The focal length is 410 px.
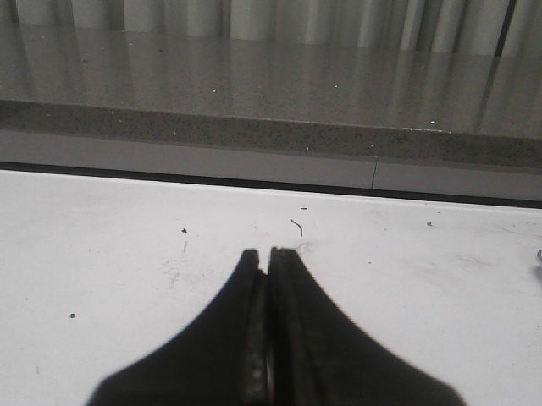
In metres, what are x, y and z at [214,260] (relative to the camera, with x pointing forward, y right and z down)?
(0.405, -0.056, 0.075)

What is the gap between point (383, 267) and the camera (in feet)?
1.34

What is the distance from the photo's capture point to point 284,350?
0.265 ft

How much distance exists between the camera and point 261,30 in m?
1.11

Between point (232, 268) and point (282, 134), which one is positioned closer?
point (232, 268)

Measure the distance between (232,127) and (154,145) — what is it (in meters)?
0.11

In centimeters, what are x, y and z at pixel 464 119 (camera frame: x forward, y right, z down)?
(54.4, 25.1, -8.4)

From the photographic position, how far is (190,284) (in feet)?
1.22

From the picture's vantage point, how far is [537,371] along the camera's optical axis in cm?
30.7

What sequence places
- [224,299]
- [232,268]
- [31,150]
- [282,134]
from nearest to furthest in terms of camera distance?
[224,299], [232,268], [282,134], [31,150]

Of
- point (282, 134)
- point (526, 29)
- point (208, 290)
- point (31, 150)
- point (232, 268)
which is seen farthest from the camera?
point (526, 29)

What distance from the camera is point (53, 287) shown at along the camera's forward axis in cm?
36.0

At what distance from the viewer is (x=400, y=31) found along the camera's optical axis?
1073 millimetres

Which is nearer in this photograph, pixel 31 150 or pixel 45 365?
pixel 45 365

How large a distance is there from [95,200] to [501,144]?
1.600 ft

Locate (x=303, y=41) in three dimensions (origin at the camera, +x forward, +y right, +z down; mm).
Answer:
(1093, 84, -376)

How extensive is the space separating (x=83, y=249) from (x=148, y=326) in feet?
0.43

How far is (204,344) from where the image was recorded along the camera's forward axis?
0.233ft

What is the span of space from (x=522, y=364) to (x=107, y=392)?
0.35 m

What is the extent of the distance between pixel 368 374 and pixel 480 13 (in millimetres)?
1181

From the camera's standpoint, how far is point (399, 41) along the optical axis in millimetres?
1083

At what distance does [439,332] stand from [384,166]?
240 mm

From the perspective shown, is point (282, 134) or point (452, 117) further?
point (452, 117)
